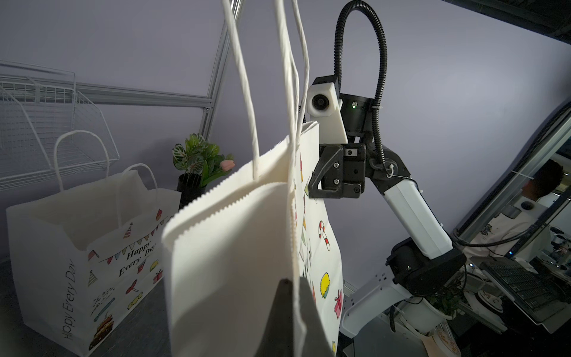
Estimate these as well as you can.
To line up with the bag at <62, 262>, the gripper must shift left.
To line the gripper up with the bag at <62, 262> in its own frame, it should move 358 mm left and 169 mm down.
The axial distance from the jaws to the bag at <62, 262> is 163 mm.
